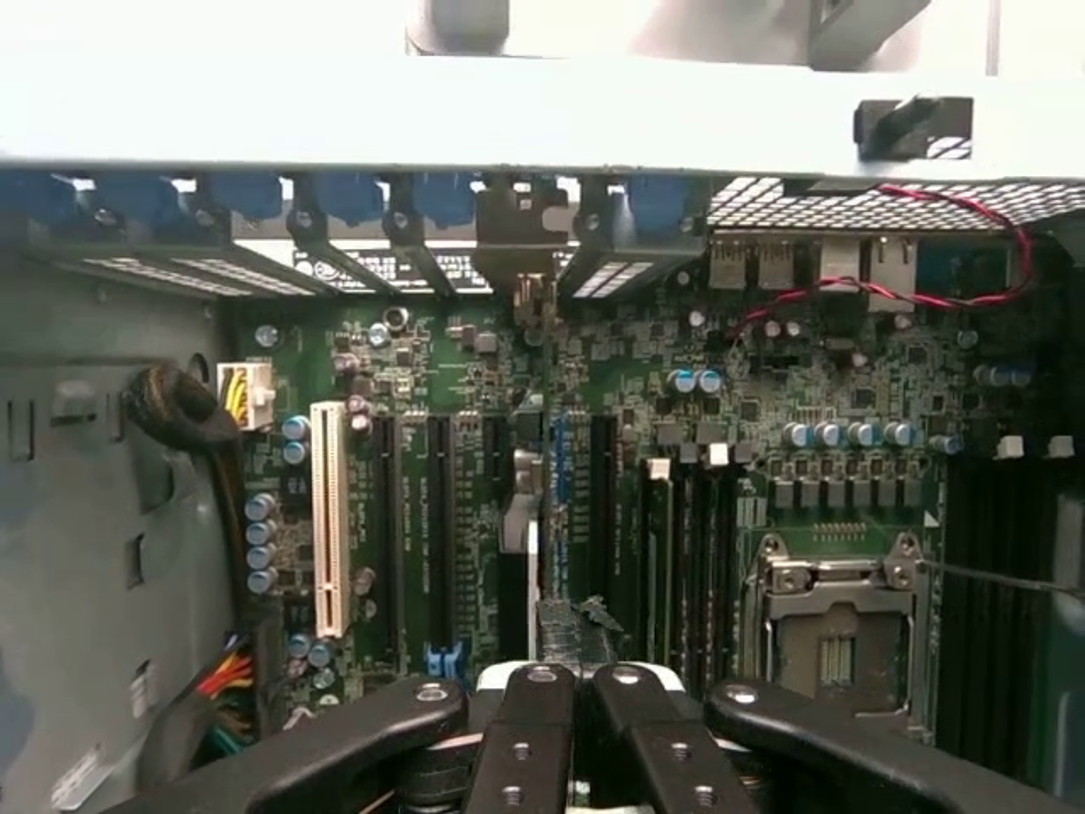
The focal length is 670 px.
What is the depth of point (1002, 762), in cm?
27.2
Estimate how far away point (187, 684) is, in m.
0.220
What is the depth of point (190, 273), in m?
0.175
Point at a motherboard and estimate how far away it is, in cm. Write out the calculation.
Position in the image: (665, 458)
Endpoints: (246, 477), (944, 492)
Size in the image = √((944 − 246)² + (492 − 477)²) = 698 px
Physical size ≈ 27.3 cm
Depth = focal length × physical size / size in the image = 670 × 27.3 / 698 = 26.2 cm
